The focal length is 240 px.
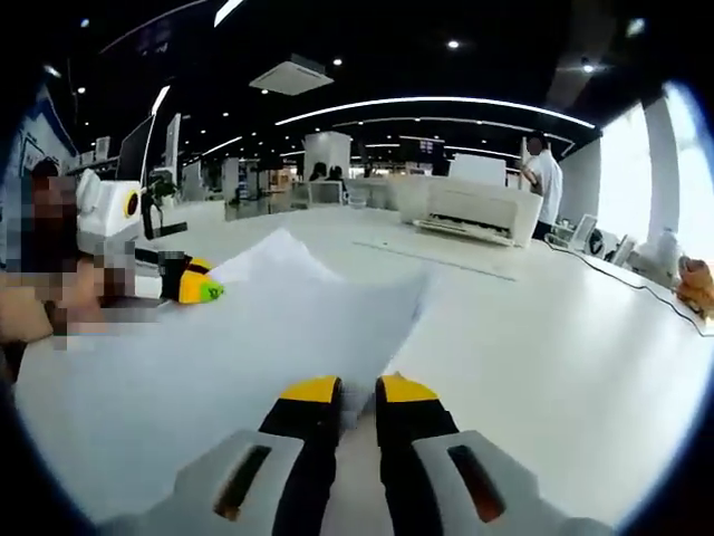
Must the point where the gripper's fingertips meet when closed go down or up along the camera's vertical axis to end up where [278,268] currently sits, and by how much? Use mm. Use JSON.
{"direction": "up", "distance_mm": 58}

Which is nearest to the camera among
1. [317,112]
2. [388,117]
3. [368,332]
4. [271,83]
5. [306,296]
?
[368,332]

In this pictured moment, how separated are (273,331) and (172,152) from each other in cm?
353.5

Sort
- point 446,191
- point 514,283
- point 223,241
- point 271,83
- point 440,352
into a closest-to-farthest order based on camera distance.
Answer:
point 440,352 < point 514,283 < point 223,241 < point 446,191 < point 271,83

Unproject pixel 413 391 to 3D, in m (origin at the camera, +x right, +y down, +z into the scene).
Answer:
(0.024, 0.051, 0.089)

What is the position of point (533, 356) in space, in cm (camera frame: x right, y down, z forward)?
(13.6, 6.6, 13.5)

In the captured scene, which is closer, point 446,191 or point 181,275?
point 181,275

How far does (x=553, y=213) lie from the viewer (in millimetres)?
1693

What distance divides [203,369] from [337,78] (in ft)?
13.886

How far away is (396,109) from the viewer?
13.637ft

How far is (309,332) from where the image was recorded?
16.6 centimetres

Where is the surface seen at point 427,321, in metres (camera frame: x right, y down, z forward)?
(0.059, 0.042, 0.188)

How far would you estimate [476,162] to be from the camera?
2.442 feet

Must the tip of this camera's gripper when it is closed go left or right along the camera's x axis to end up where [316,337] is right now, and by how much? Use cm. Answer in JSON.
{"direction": "left", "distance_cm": 4.0}

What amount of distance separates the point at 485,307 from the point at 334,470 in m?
0.204

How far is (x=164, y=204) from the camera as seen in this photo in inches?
76.88

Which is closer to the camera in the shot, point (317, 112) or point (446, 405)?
point (446, 405)

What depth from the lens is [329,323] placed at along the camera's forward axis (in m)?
0.179

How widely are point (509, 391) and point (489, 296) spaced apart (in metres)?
0.145

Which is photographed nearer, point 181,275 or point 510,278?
point 181,275

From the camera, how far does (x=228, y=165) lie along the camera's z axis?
4402mm

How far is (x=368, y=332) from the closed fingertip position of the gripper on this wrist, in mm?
44

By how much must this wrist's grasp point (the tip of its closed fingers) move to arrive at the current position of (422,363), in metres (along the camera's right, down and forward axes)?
(0.030, 0.004, 0.012)

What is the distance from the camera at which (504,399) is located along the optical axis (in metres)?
0.103

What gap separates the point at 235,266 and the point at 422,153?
3.138 meters

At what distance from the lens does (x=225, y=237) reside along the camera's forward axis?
0.446 m

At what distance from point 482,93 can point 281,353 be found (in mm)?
4366
